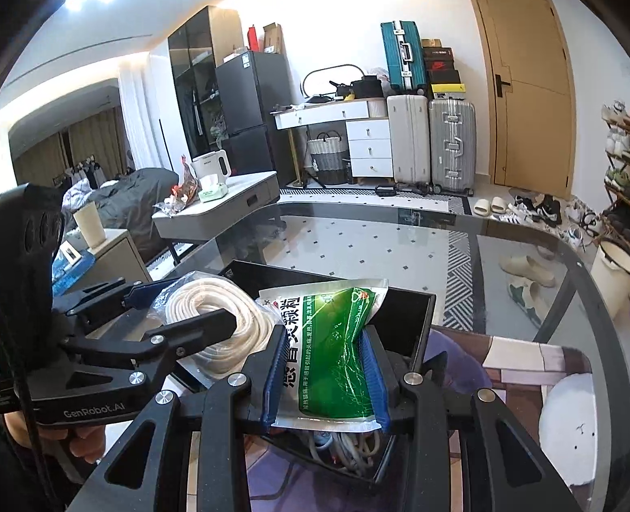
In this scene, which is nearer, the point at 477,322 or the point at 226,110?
the point at 477,322

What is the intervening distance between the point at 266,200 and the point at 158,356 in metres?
1.29

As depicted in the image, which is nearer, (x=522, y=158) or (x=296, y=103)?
(x=522, y=158)

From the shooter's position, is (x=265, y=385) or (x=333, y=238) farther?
(x=333, y=238)

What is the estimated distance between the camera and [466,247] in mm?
331

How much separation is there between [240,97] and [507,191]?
2563mm

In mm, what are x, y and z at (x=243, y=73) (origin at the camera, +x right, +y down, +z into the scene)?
(-676, -1696, 1776)

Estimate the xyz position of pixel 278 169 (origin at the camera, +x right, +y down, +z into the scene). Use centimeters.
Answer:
(-35.0, -82.9, 227.5)

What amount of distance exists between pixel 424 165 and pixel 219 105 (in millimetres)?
2160

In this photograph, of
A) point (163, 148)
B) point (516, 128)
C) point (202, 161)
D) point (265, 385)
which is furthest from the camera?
point (163, 148)

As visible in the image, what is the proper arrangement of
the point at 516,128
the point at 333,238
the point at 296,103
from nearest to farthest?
the point at 333,238, the point at 516,128, the point at 296,103

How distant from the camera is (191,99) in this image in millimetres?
2243

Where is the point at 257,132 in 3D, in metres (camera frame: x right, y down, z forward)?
(-0.540, -1.160, 2.084)

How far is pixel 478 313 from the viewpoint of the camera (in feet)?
0.71

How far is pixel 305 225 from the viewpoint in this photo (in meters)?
0.47

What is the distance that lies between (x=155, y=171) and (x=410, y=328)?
2.27m

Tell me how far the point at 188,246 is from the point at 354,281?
153.3 cm

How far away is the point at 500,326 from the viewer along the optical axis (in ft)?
0.64

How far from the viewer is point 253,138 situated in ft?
7.00

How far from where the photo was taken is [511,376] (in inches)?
5.56

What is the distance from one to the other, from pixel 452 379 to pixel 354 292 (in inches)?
4.90

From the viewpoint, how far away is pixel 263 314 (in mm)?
156

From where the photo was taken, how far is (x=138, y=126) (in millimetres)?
2440
